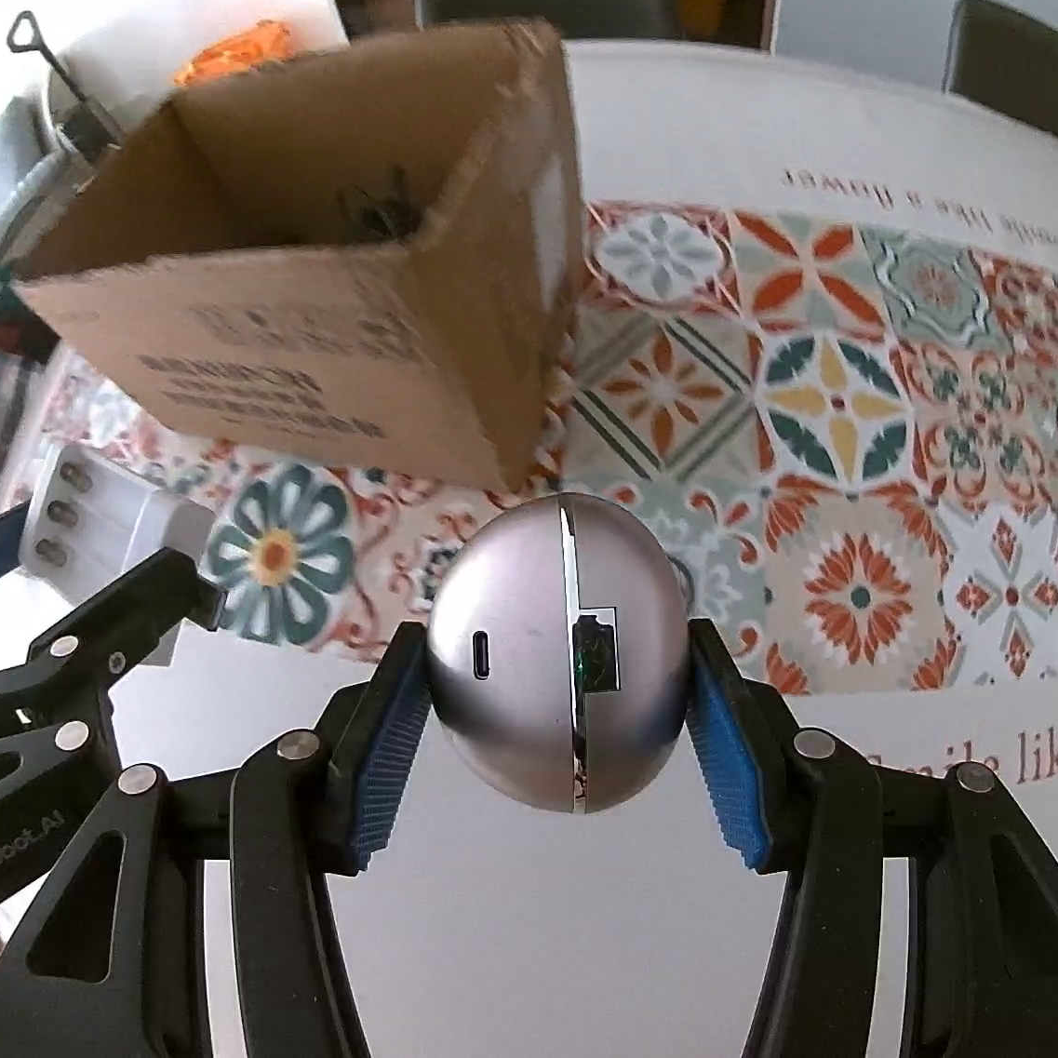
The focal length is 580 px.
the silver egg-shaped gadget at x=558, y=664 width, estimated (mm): 49
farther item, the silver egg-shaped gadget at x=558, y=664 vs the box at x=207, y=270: box
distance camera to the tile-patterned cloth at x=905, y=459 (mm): 246
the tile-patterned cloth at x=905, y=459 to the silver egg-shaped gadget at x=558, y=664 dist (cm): 23.3
